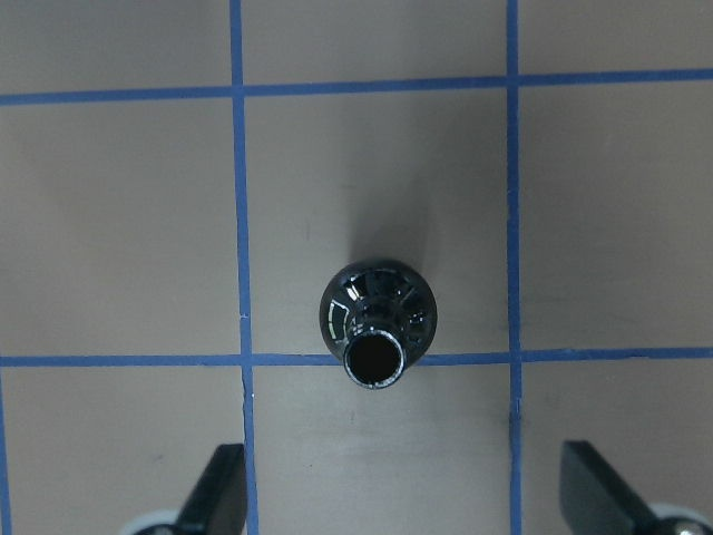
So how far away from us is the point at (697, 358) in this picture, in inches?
17.9 in.
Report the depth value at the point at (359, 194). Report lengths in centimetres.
45.5 cm.
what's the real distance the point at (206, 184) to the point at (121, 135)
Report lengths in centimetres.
8.7 cm.
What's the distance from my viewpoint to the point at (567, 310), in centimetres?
45.6 cm.
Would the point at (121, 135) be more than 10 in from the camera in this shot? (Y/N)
Y.
